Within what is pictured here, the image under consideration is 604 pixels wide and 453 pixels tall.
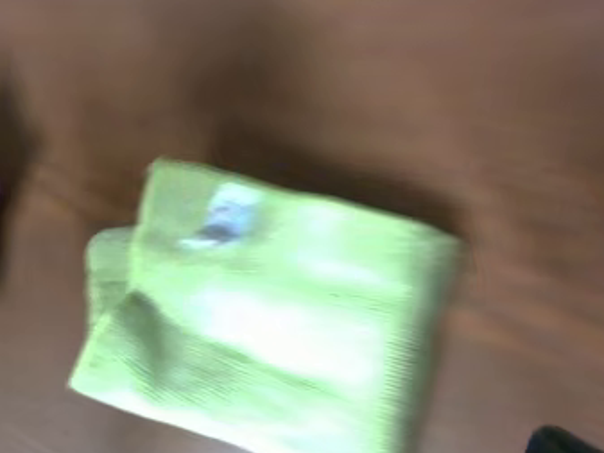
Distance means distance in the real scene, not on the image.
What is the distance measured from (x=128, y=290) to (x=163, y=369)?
1.82 inches

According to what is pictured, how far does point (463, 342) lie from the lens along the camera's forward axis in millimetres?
279

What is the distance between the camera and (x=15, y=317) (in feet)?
1.13

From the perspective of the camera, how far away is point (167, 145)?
0.35m

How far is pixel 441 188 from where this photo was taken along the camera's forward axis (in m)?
0.30

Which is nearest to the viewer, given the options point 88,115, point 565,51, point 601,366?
point 601,366

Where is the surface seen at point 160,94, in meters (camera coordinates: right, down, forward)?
(-0.088, -0.082, 0.356)

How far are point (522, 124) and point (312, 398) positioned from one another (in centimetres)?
16.7

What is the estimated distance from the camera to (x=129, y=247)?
0.29 meters

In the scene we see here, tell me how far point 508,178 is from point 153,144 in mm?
199

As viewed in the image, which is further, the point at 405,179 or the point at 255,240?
the point at 405,179

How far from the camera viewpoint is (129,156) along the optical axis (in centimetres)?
35.1

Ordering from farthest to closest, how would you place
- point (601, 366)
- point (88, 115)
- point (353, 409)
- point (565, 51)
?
point (88, 115)
point (565, 51)
point (601, 366)
point (353, 409)

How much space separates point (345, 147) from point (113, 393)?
0.17m

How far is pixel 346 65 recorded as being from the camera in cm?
32.9

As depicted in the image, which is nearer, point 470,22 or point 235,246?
point 235,246

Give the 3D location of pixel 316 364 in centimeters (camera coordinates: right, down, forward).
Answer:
(0.6, 5.9, 25.0)

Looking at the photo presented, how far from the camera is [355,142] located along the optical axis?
31.6 centimetres

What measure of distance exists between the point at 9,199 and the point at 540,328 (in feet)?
1.05

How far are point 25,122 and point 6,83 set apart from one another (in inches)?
1.56

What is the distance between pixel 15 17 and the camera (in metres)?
0.41

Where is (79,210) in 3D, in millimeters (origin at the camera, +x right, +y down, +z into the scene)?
(-139, -10, 351)

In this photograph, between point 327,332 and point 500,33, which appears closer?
point 327,332
